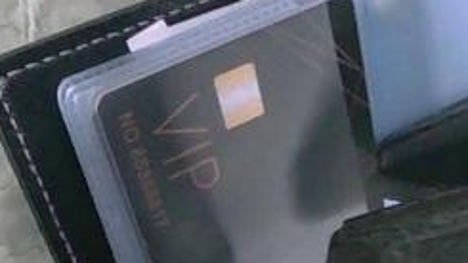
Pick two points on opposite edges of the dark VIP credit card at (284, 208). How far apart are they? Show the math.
True size: about 4.8 cm
Opposite edges: (152, 256), (364, 180)
Apparent size = sqrt((364 - 152)^2 + (256 - 180)^2) = 225 px
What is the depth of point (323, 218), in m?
0.16
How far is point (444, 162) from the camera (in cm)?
15.5
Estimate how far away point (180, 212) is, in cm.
14.3
